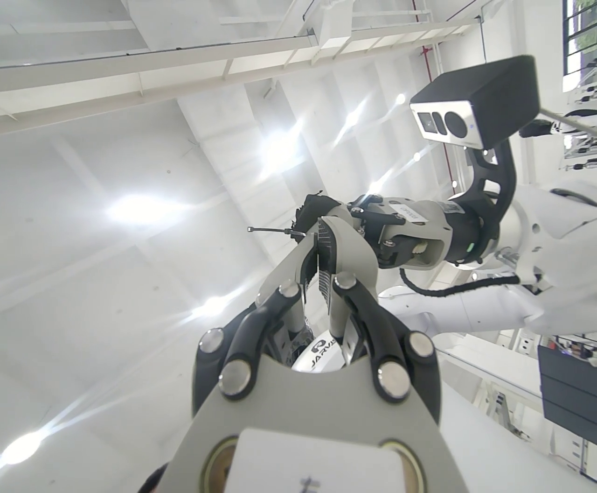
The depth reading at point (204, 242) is 251 centimeters.
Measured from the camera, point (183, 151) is 233 centimeters away.
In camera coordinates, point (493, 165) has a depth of 16 centimeters.
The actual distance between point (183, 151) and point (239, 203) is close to 81 centimeters.
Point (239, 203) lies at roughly 251 centimeters from the camera.
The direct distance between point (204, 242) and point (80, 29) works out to 209 centimeters.
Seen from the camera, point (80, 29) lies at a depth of 171 centimeters.
